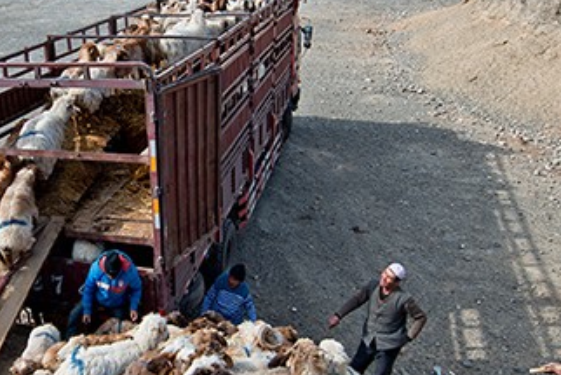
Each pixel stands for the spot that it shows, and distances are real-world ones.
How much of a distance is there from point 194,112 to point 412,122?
10776 mm

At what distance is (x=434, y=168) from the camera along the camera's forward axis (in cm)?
1395

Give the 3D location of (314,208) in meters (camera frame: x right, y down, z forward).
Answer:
(0.48, 0.34, 11.49)

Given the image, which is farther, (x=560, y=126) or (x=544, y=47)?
(x=544, y=47)

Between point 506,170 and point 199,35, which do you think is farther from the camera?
point 506,170

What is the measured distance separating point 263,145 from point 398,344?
15.1 ft

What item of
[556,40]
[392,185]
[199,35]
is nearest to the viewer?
[199,35]

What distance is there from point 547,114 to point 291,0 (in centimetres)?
705

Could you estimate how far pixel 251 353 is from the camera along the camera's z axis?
19.5 ft

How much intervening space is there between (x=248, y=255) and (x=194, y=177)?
9.48 ft

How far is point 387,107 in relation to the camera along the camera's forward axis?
1808 cm

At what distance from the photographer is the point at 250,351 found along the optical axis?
19.6 ft

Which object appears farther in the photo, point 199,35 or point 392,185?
point 392,185

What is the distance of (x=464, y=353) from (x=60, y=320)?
4.50m

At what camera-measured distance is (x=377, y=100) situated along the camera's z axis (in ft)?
61.2

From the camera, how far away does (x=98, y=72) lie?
8207mm

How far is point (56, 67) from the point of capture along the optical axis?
7154 millimetres

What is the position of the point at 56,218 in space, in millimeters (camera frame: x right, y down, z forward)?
(-2327, 327, 6651)

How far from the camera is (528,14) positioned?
22487 millimetres

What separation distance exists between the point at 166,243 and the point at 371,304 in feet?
6.76

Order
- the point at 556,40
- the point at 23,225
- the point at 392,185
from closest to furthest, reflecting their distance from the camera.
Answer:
the point at 23,225
the point at 392,185
the point at 556,40

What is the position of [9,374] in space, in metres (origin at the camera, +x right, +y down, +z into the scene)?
(-2.53, 1.76, 5.89)

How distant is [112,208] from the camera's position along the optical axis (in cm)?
720
